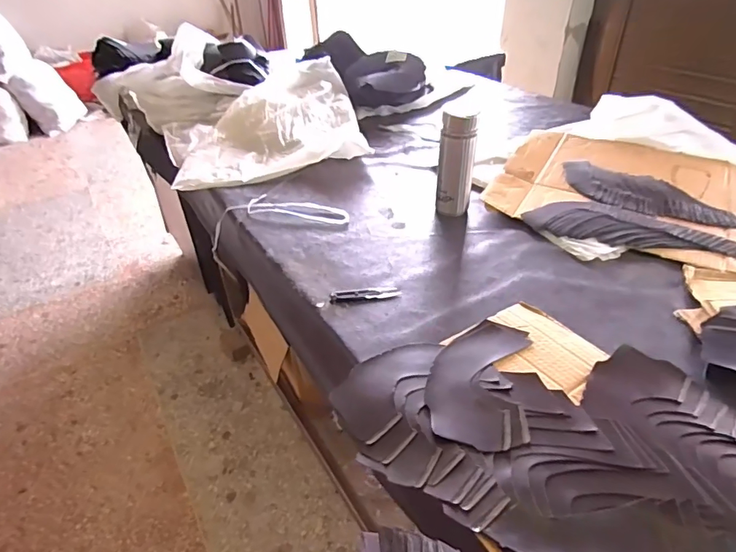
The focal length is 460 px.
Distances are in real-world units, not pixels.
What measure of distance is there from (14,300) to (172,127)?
1.271 metres

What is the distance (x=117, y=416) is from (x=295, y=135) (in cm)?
103.5

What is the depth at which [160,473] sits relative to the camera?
1.253 m

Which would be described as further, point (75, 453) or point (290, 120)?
point (75, 453)

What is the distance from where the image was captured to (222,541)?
3.610 ft

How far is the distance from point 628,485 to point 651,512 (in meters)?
0.027

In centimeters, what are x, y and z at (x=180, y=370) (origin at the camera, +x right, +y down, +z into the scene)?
(-63.8, 32.4, 154.5)

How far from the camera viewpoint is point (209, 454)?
1.293 meters

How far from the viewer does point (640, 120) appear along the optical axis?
1.096 metres

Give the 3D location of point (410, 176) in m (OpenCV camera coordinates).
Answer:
(0.093, -0.216, 1.010)

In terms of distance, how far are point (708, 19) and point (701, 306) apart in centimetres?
177.9

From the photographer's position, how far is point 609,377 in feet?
1.721

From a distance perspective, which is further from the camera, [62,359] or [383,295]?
[62,359]

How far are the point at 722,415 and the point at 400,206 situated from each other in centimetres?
60.0

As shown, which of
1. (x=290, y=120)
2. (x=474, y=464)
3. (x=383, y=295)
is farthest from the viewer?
(x=290, y=120)

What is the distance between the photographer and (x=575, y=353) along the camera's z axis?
0.562 m

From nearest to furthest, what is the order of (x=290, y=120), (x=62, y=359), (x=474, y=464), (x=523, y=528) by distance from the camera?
(x=523, y=528)
(x=474, y=464)
(x=290, y=120)
(x=62, y=359)

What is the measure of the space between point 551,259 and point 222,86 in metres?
1.054

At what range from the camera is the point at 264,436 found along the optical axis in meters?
1.342

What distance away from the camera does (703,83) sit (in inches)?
74.05

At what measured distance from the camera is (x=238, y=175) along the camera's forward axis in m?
1.022

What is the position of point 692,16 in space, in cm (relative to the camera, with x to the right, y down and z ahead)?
(127.2, -101.3, 185.0)

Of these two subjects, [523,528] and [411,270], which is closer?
[523,528]
